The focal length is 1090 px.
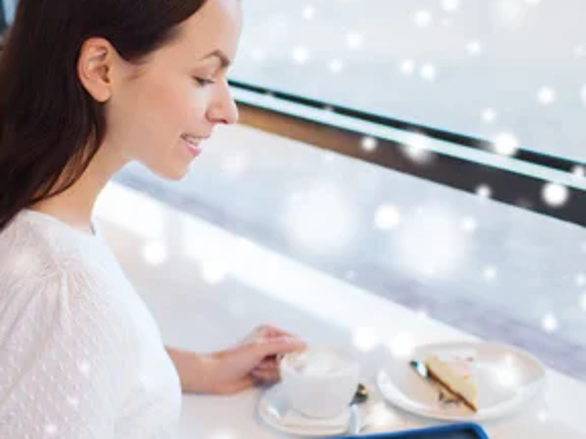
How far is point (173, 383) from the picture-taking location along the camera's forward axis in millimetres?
1036

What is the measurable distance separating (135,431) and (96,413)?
122mm

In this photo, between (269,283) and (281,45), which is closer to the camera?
(269,283)

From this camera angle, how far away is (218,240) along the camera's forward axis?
70.9 inches

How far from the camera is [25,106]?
100 centimetres

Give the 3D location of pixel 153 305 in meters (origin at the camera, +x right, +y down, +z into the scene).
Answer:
(-0.20, 0.12, 1.52)

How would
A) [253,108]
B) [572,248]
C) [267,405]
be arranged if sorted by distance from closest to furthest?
[267,405], [572,248], [253,108]

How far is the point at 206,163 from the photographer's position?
227 centimetres

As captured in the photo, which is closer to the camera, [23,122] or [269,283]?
[23,122]

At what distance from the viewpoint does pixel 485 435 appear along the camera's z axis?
109cm

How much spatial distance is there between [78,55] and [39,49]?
0.04m

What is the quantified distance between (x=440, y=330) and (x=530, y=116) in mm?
363

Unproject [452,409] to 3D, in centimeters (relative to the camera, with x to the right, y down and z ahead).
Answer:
(17, 20, 118)

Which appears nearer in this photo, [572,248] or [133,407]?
[133,407]

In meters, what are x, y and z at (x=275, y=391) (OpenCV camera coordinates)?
(-0.02, 0.19, 1.23)

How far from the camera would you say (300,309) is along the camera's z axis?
149cm

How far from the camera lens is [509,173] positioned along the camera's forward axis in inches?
56.8

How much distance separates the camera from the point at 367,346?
1361mm

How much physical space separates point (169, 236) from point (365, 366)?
2.03 ft

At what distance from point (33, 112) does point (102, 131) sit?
0.06m

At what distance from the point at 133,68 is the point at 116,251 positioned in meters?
0.82

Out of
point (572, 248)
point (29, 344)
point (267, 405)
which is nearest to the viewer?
point (29, 344)

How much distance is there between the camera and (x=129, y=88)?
984 millimetres
